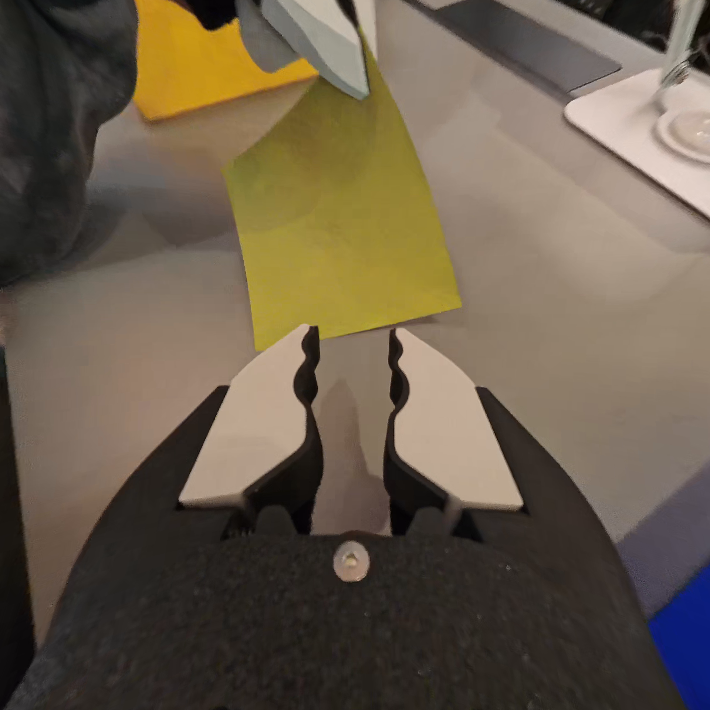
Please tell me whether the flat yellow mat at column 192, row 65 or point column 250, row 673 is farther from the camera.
The flat yellow mat at column 192, row 65
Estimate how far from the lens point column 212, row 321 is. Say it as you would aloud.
Two hundred thirty-one millimetres
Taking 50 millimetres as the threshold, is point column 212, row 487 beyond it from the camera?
Yes
